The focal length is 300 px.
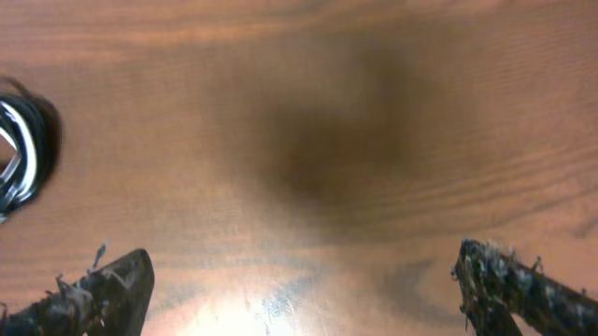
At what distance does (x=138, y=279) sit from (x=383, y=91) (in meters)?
0.197

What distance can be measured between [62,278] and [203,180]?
0.117 metres

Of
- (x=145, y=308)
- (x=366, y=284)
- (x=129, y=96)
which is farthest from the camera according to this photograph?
(x=129, y=96)

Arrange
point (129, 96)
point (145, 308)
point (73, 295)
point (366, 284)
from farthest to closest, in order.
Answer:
point (129, 96) → point (366, 284) → point (145, 308) → point (73, 295)

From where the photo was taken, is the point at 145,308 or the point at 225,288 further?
the point at 225,288

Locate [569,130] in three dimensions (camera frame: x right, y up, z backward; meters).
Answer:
(0.195, 0.026, -0.215)

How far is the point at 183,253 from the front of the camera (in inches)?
8.16

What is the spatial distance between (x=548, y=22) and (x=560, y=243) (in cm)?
16.5

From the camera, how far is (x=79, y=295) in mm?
66

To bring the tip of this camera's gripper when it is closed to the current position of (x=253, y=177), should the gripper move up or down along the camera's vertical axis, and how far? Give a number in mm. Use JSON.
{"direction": "up", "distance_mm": 27}

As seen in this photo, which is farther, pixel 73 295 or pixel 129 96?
pixel 129 96

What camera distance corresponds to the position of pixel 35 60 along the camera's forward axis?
239mm

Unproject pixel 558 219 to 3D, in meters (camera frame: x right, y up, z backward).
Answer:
(0.178, -0.036, -0.203)

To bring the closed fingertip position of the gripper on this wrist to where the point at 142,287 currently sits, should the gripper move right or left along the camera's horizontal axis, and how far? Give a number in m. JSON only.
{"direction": "left", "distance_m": 0.046}

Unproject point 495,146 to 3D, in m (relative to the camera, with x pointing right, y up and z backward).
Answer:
(0.142, 0.015, -0.214)

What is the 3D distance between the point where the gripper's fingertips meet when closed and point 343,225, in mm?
117

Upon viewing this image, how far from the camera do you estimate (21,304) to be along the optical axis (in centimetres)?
20.4

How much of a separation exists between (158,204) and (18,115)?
119mm

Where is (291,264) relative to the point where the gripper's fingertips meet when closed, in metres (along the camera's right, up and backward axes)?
(-0.003, -0.031, -0.109)

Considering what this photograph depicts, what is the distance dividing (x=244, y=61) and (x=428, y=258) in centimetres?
19.4

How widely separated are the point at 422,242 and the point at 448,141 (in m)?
0.074

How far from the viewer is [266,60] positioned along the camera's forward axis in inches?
9.14

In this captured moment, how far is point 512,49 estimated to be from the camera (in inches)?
8.96

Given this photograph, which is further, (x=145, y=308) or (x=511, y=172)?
(x=511, y=172)

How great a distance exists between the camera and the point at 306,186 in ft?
0.699

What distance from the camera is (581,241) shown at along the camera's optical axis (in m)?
0.200

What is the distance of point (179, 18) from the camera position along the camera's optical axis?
0.242 metres
